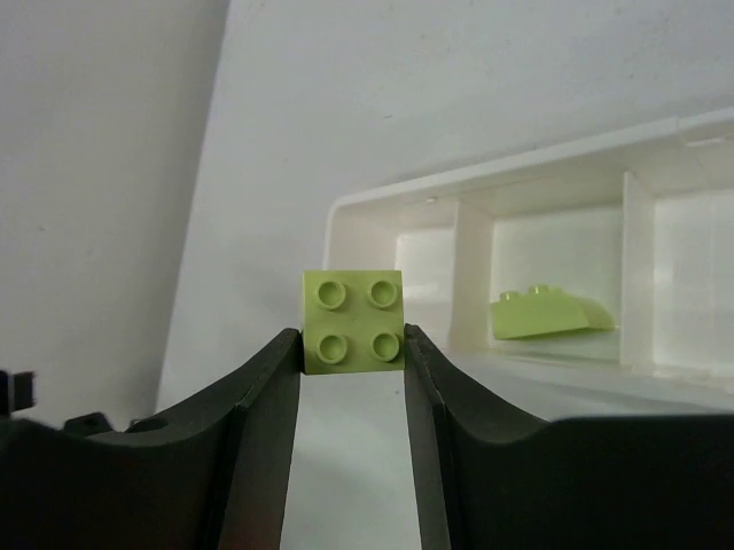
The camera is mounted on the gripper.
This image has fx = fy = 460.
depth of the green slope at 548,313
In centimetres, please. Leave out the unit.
20.6
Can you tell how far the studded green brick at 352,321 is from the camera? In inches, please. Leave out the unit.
5.6
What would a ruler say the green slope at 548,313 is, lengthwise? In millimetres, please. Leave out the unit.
54
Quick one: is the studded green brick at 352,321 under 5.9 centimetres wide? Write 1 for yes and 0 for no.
1
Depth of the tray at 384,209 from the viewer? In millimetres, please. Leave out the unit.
286
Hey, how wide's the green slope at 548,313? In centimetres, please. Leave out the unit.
2.3
